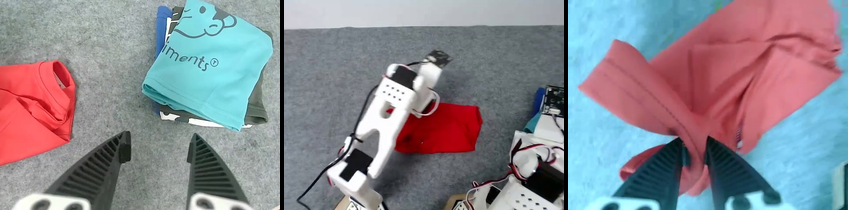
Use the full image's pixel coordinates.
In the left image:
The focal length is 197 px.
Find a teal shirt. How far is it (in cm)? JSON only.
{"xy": [210, 65], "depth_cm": 27.3}
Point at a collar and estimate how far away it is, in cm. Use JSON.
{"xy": [61, 76], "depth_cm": 27.9}
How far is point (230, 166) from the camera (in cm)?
31.1
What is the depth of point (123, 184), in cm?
27.6
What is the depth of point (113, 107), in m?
0.29
